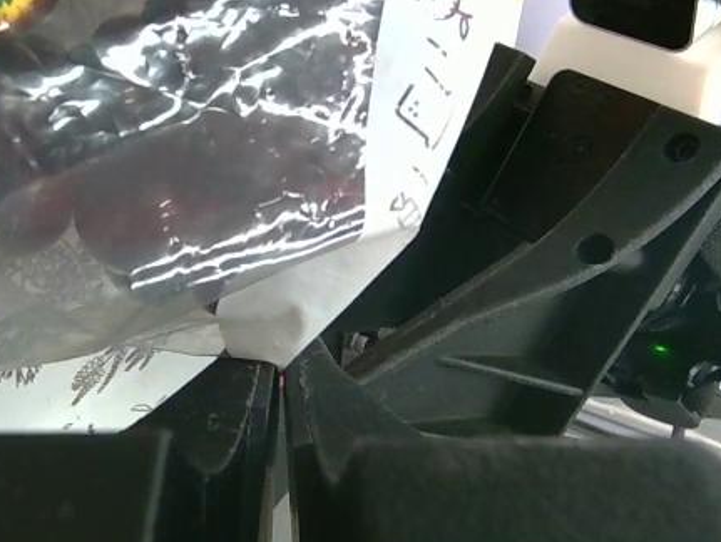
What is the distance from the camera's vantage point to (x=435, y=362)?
0.165 metres

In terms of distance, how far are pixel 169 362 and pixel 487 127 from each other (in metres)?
0.132

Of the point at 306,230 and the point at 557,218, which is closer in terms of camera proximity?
the point at 306,230

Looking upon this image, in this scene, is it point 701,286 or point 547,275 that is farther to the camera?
point 701,286

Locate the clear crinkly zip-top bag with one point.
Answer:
(235, 138)

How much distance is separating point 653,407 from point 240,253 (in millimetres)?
250

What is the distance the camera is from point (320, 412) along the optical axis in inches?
3.42

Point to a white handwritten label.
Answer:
[467, 4]

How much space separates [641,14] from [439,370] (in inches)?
4.76

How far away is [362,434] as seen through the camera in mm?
80

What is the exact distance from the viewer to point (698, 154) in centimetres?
17.2

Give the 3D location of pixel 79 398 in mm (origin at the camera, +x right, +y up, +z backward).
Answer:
(-83, -38, -187)

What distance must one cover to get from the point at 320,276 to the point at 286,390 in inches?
1.36

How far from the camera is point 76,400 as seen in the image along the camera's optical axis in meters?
0.186

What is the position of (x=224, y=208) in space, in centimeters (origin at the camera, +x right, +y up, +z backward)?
(-2.6, 1.2, -12.1)

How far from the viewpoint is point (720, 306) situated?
25.3 centimetres

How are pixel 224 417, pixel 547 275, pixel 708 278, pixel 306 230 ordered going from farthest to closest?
1. pixel 708 278
2. pixel 547 275
3. pixel 306 230
4. pixel 224 417

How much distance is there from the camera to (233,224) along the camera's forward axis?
0.122 metres

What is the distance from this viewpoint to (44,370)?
17.0cm
